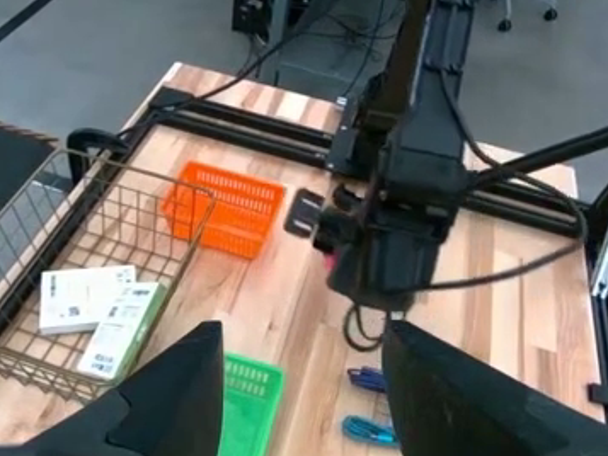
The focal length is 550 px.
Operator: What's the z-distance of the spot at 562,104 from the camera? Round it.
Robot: The camera is 108 inches from the spot at 562,104.
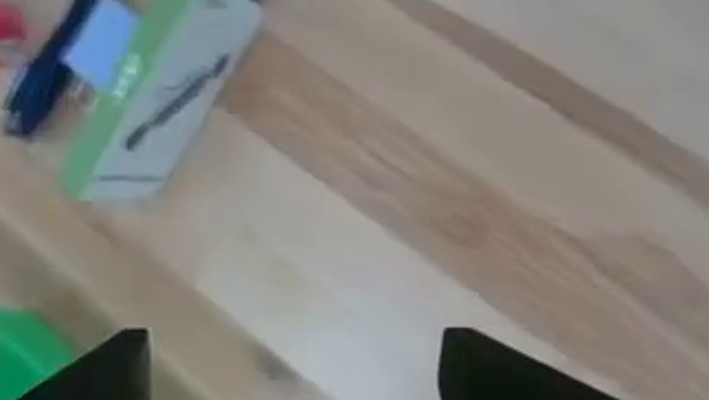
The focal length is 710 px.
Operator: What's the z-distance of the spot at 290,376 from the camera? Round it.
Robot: The camera is 15 inches from the spot at 290,376.
